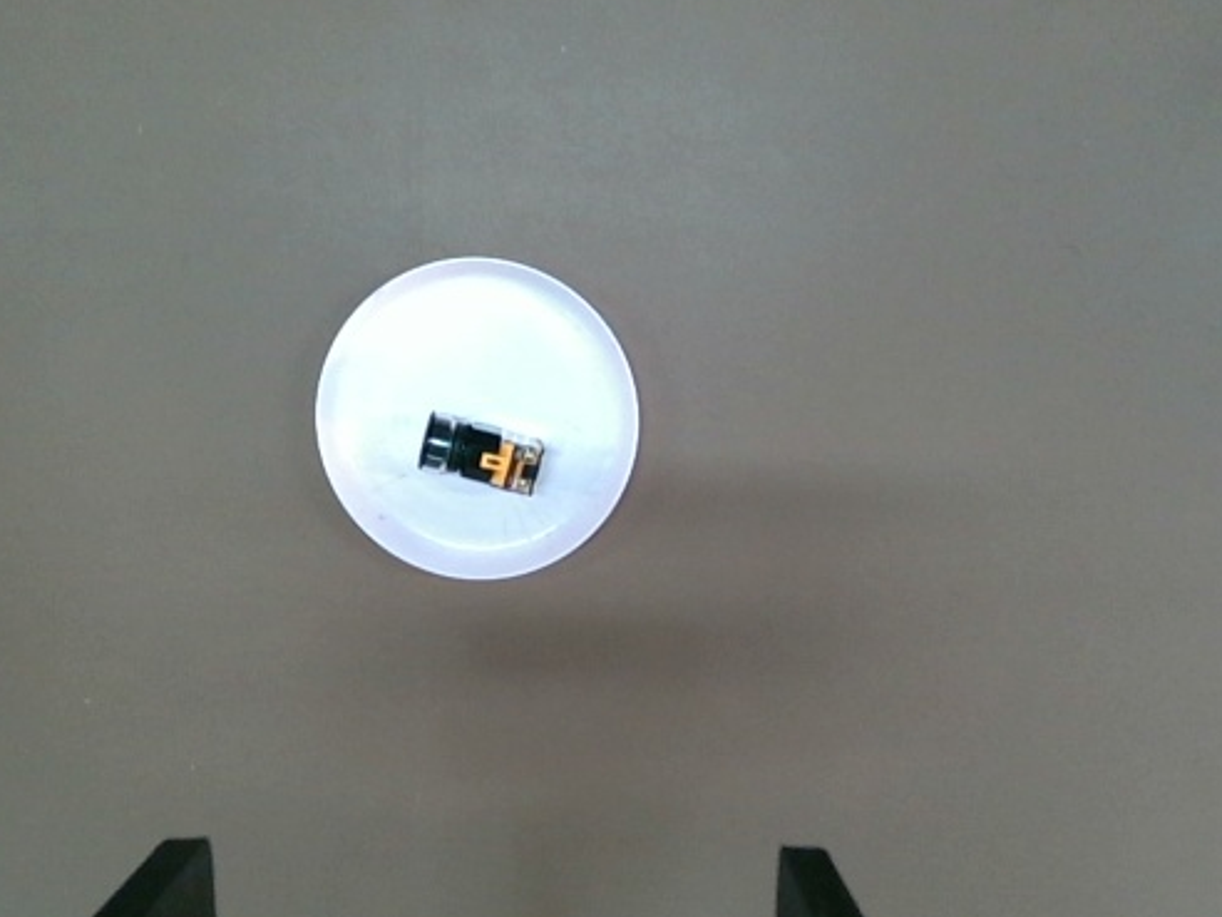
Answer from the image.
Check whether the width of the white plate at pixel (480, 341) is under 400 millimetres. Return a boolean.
True
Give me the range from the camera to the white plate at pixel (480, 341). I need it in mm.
547 millimetres
